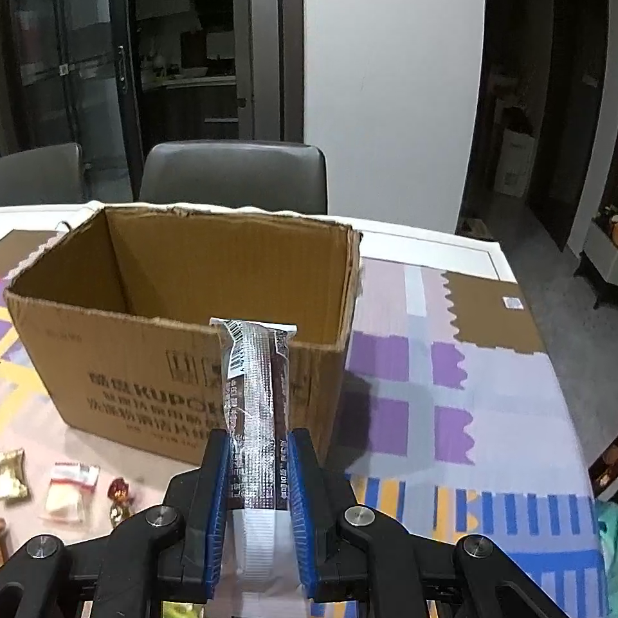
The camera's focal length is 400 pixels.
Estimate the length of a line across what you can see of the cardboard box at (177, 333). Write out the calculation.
Actual size ≈ 20.3 cm
Endpoints: (169, 456), (187, 209)
Size in pixels = sqrt((187 - 169)^2 + (456 - 209)^2) = 248 px
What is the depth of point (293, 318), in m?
0.357
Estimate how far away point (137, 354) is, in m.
0.224
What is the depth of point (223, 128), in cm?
311.5
